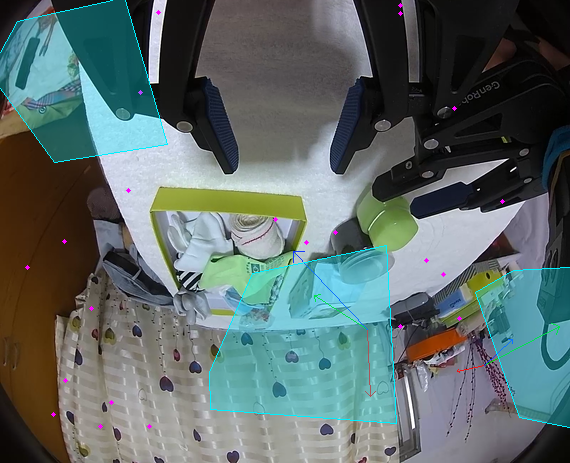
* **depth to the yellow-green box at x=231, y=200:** 20.2cm.
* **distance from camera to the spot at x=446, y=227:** 30.3cm.
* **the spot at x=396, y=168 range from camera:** 12.0cm.
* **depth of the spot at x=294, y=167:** 20.2cm.
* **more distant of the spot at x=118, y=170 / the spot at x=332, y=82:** The spot at x=118, y=170.
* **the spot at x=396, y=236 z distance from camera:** 20.1cm.
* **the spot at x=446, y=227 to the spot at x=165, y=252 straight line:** 42.3cm.
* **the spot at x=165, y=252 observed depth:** 23.2cm.
